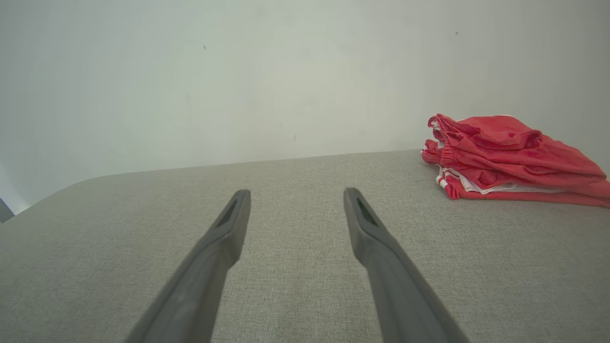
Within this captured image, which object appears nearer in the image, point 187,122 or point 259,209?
point 259,209

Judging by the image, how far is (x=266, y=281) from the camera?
0.215 meters

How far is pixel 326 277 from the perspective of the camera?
213 millimetres

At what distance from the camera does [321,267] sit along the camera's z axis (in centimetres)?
22.3

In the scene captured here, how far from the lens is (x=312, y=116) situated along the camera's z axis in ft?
2.006

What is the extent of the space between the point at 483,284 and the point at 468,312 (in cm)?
3.4

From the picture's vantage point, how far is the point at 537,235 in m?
0.228

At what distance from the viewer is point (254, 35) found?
0.540 m

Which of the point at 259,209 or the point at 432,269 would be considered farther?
the point at 259,209

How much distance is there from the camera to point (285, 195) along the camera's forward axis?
1.117ft

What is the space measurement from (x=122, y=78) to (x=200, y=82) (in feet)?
0.761

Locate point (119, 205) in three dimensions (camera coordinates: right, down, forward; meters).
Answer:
(-0.287, 0.024, 0.352)

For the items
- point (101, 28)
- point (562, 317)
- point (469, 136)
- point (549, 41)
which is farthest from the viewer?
point (101, 28)

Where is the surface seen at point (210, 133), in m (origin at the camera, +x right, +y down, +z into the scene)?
(-0.273, -0.162, 0.666)

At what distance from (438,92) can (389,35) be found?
17.7 cm

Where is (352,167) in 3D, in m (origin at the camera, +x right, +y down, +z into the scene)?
(0.082, -0.038, 0.407)

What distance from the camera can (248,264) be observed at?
0.762 ft

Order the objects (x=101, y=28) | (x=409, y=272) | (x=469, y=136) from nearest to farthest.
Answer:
(x=409, y=272)
(x=469, y=136)
(x=101, y=28)

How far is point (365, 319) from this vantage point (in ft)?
0.586

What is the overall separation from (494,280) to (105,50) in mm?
916

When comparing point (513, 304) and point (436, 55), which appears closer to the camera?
point (513, 304)

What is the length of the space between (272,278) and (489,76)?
644 millimetres

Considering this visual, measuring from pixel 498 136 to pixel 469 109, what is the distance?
14.19 inches
